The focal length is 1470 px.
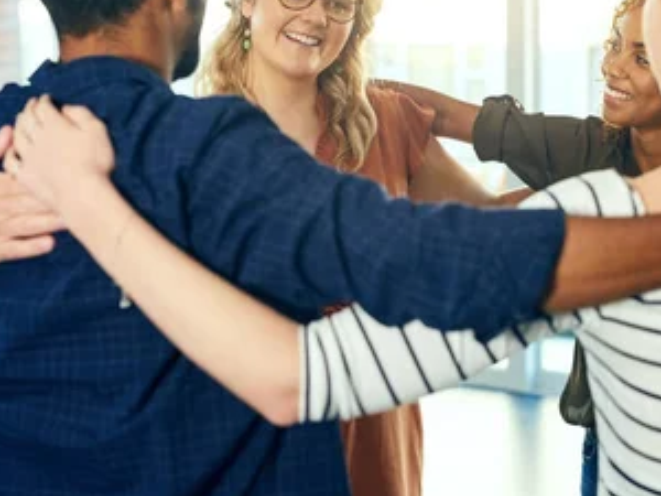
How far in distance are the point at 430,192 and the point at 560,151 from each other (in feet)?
1.19

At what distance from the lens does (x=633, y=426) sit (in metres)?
1.35

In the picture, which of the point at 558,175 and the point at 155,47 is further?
the point at 558,175

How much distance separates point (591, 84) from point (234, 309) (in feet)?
18.1

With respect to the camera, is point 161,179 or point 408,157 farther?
point 408,157

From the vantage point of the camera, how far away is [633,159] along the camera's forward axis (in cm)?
263

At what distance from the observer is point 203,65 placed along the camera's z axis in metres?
3.16

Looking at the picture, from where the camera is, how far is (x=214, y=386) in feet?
4.57

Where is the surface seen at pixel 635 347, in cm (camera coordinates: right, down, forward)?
(27, 9, 131)

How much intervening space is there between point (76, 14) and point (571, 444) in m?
4.69

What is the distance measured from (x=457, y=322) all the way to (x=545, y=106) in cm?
567

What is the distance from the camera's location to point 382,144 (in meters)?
2.90

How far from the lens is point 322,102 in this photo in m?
2.95

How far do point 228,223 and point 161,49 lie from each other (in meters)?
0.25

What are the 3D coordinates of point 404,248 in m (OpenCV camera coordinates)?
(0.06, 0.00, 1.22)

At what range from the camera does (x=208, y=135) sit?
1.31 meters

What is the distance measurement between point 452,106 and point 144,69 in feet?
5.25

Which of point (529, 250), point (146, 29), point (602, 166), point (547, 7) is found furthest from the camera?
point (547, 7)

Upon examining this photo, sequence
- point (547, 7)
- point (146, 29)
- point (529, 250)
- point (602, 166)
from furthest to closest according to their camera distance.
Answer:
point (547, 7) → point (602, 166) → point (146, 29) → point (529, 250)

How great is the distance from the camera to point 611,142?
105 inches

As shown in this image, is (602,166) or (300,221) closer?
(300,221)

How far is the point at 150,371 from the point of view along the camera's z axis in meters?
1.38

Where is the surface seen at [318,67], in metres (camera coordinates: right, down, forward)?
(-0.02, -0.36, 2.92)
